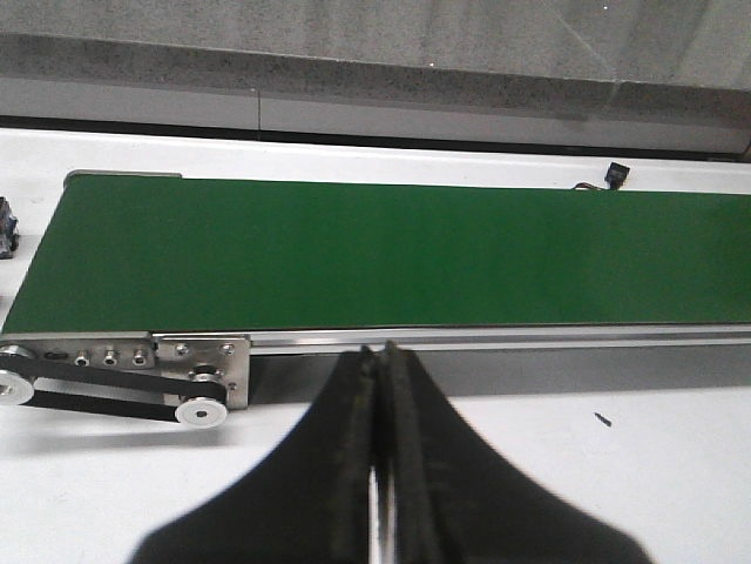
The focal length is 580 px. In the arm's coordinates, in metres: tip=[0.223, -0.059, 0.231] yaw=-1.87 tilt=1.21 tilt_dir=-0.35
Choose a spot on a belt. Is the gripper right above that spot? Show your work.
Belt: pixel (387, 253)
Spot straight below the gripper: below the image
Offset right in the image ≈ 0.034 m
Offset up in the image ≈ 0.239 m
Image right, in the arm's axes = (cos(yaw), sin(yaw)) = (cos(-1.87), sin(-1.87)) = (-0.295, -0.956)
Image up, in the arm's axes = (-sin(yaw), cos(yaw)) = (0.956, -0.295)
Move = offset right · image right + offset up · image up = 0.034 · (-0.295, -0.956) + 0.239 · (0.956, -0.295) = (0.218, -0.103) m
Target = tip + move = (0.223, -0.059) + (0.218, -0.103) = (0.441, -0.162) m
Distance to move = √(0.218² + (-0.103)²) = 0.241 m
Lined up (within 0.02 m)? 0.241 ≥ 0.02, so no
